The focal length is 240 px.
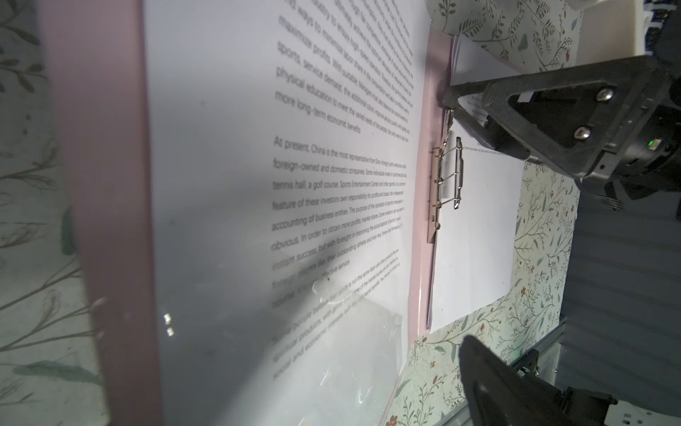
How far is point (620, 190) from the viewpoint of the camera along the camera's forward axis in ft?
0.667

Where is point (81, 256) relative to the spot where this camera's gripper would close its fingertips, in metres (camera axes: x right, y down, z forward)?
(-0.125, -0.031, 0.022)

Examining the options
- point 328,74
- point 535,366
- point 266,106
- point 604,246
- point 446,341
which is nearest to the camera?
point 266,106

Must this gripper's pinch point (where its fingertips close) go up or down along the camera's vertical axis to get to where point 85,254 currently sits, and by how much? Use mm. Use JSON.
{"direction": "up", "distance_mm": 33}

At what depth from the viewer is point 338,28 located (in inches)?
4.09

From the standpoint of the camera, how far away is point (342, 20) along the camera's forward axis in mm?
106

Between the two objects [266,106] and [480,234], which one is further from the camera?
[480,234]

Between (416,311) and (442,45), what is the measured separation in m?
0.256

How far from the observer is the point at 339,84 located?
0.109m

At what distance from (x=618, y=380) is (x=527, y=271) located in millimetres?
433

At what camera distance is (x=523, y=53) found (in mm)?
332

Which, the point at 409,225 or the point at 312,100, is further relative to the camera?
the point at 409,225

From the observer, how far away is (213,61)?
0.068 meters

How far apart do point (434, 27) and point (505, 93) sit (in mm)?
116

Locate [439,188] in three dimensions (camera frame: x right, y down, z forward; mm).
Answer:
(101, -24, 246)

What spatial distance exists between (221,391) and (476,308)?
1.129ft

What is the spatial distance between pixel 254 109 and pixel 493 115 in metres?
0.157

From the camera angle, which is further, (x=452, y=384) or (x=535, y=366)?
(x=535, y=366)

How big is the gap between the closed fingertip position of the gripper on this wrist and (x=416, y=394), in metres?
0.273

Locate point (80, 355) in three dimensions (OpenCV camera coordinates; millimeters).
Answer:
(-135, 68, 123)

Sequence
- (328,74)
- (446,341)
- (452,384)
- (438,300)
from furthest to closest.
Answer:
(452,384) → (446,341) → (438,300) → (328,74)

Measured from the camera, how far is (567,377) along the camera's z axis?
0.648 m

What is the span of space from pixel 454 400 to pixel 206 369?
15.89 inches

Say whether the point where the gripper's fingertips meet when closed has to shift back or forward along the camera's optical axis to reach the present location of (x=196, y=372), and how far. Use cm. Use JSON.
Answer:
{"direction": "back", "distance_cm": 1.7}

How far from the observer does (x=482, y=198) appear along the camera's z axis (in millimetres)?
306

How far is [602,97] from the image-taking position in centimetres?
14.7

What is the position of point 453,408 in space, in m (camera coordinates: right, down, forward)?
(0.167, 0.271, 0.355)
